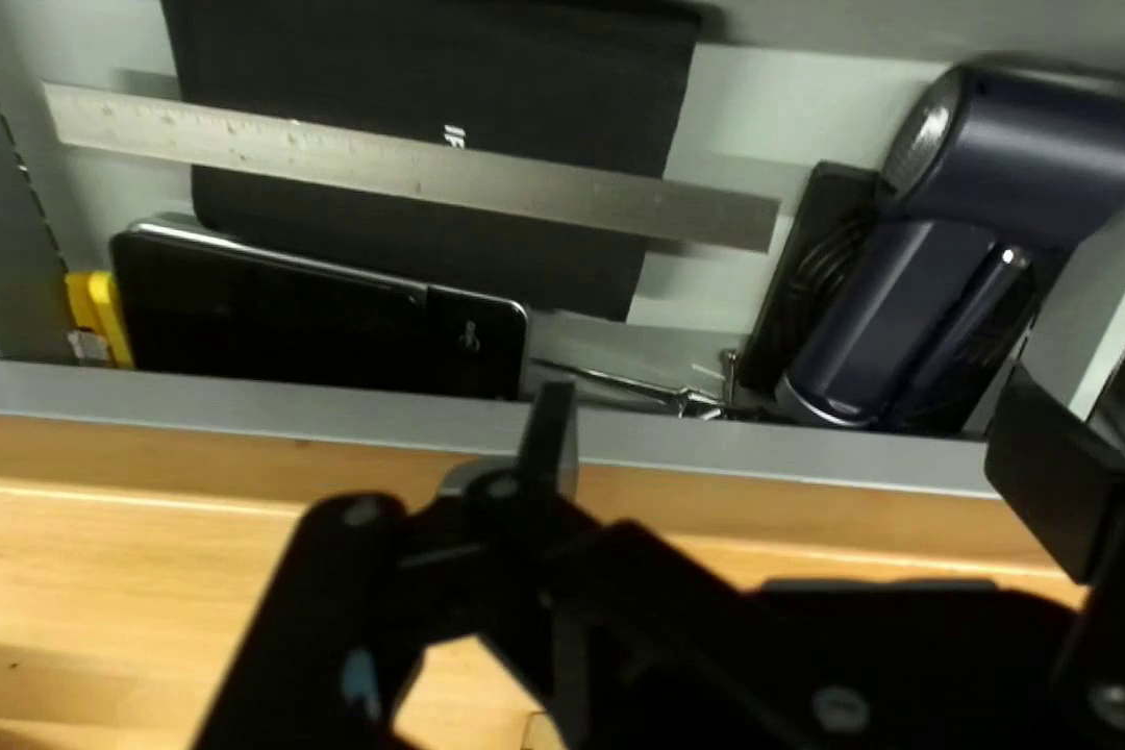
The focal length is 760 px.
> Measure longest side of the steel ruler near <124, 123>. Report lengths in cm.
31.0 cm.
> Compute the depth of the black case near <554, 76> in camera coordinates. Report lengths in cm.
30.2 cm.
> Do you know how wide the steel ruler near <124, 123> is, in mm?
24 mm.
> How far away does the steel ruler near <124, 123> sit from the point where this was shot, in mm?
322 mm.
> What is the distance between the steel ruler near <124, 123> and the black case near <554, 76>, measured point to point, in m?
0.185 m.
